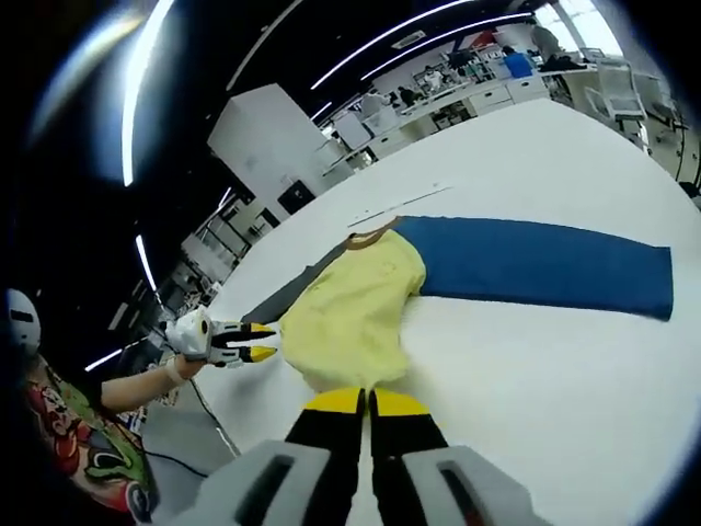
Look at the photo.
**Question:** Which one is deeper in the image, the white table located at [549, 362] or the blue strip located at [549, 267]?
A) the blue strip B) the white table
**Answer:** A

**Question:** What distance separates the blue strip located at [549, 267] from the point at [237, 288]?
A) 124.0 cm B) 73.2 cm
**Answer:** A

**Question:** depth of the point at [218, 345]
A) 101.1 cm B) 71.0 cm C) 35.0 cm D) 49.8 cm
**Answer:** C

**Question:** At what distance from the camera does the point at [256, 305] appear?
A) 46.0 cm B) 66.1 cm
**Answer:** B

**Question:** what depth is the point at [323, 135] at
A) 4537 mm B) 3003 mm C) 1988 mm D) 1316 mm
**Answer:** B

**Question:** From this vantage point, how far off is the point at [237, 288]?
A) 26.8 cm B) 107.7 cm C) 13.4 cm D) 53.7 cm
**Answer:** B

